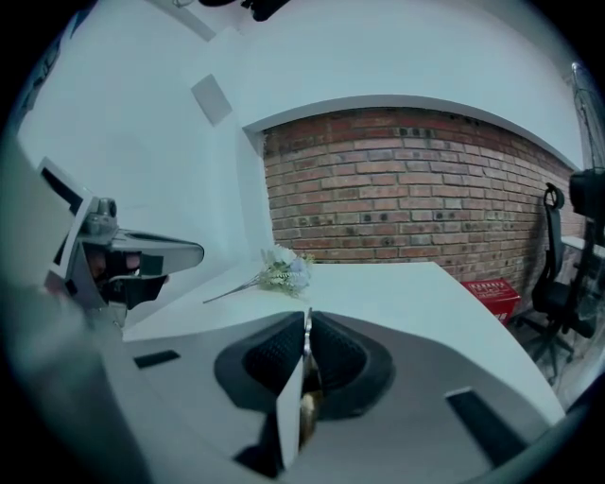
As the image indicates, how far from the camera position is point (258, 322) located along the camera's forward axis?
7.9 centimetres

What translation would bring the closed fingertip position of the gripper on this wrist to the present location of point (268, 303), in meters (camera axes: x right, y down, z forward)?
(-0.081, 0.100, 0.210)

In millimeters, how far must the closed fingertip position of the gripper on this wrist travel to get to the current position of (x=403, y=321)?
232

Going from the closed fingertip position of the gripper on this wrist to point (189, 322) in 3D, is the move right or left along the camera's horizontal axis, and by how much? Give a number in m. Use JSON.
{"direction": "left", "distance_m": 0.256}

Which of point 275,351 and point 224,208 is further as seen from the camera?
point 224,208

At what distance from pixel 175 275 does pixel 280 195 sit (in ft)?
1.989

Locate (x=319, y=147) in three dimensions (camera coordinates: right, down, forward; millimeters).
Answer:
(69, -453, 633)

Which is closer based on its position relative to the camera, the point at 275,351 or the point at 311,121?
the point at 275,351

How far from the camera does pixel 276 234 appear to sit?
2.610 ft

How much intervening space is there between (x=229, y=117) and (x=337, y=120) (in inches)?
20.94

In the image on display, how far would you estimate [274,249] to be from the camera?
0.360m

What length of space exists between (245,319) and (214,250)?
1.530 ft

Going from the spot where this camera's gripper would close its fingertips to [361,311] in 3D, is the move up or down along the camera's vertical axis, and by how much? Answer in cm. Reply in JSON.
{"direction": "down", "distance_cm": 9.3}

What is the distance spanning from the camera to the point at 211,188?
58.6 cm

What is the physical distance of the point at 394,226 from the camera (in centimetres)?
61.4

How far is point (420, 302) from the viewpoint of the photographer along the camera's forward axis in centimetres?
24.6

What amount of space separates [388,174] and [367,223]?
255mm

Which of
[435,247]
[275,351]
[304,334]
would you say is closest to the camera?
[275,351]

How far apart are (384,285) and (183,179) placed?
2.627ft

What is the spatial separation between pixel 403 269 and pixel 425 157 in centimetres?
56.3

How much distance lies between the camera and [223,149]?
554mm

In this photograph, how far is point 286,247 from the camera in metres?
0.792

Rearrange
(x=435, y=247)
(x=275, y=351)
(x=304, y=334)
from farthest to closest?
(x=435, y=247) > (x=304, y=334) > (x=275, y=351)

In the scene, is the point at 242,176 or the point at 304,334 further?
the point at 242,176

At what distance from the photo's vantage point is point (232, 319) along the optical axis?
0.266 meters

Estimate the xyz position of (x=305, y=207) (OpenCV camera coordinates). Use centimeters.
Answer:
(-0.1, -16.3, 71.6)

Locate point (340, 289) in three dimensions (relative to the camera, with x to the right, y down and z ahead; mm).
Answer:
(89, 129, 348)
